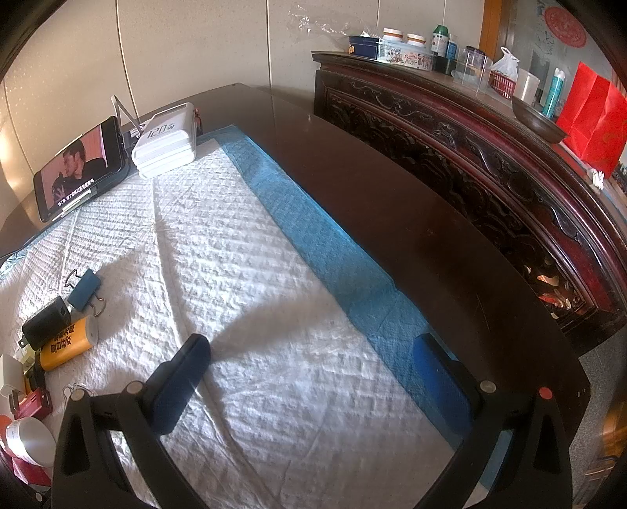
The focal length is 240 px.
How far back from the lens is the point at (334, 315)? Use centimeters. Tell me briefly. The z-distance from the camera to the point at (334, 315) is 12.2 centimetres.
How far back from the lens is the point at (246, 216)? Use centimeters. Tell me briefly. The z-distance from the camera to the point at (246, 216) is 16.5 centimetres.
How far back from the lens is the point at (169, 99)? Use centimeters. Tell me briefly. The z-distance from the camera to the point at (169, 99) is 43.7 centimetres.
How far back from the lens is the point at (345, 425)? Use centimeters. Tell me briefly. The z-distance from the camera to the point at (345, 425) is 8.9 centimetres.
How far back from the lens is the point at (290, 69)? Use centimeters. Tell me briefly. The z-distance from the camera to the point at (290, 69) is 53.6 centimetres.
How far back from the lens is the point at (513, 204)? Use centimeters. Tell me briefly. The z-distance from the camera to the point at (513, 204) is 28.4 centimetres.
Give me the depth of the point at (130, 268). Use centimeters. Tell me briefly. The estimated depth of the point at (130, 268) from the camera is 13.8 centimetres.
